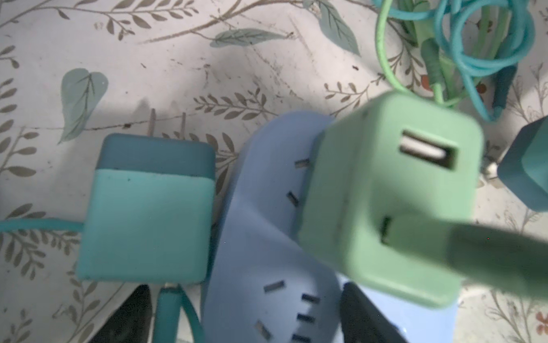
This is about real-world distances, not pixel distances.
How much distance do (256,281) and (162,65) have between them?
0.095 metres

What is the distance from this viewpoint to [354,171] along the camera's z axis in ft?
0.206

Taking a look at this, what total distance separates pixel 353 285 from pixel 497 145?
13.6cm

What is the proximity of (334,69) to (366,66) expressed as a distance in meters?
0.019

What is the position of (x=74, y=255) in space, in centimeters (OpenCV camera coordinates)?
(-8.2, 3.2, 10.7)

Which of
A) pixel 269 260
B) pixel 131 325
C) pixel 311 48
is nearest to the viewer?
pixel 131 325

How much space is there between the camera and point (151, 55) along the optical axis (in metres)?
0.118

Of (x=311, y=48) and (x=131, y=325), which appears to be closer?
(x=131, y=325)

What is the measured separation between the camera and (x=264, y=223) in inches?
3.93

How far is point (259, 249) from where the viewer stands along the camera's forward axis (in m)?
0.099

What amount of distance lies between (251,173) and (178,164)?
1.02 inches

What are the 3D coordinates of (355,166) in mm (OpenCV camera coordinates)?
(18, -1, 64)

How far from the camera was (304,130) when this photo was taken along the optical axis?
10.5 centimetres

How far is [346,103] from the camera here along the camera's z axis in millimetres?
145

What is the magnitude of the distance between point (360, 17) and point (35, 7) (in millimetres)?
160

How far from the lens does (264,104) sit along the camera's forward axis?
0.133 m

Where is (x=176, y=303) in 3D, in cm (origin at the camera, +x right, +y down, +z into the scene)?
(-3.1, 3.9, 8.9)

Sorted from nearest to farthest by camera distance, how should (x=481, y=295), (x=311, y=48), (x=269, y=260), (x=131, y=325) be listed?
1. (x=131, y=325)
2. (x=269, y=260)
3. (x=311, y=48)
4. (x=481, y=295)

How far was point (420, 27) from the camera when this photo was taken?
0.155 metres

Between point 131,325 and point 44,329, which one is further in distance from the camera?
point 44,329

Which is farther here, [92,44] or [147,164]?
[92,44]

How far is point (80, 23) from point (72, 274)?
3.99 inches

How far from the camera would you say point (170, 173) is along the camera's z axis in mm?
92
